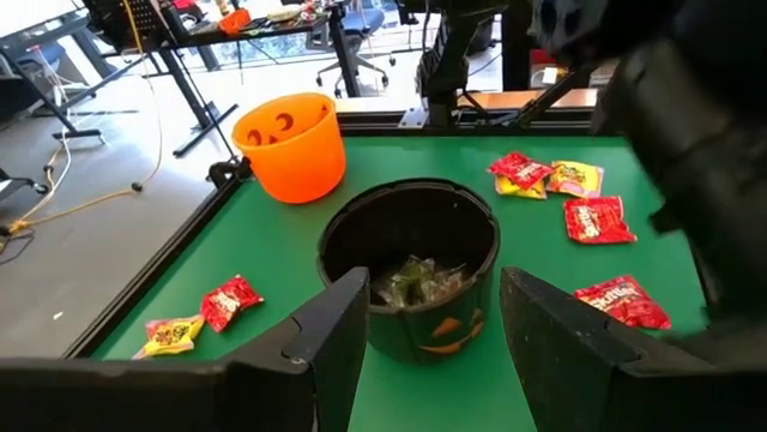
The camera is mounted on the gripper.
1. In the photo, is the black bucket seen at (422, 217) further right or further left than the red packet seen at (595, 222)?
left
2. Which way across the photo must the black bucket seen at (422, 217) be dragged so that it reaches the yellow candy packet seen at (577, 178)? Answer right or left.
right
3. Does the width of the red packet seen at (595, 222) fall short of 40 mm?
no
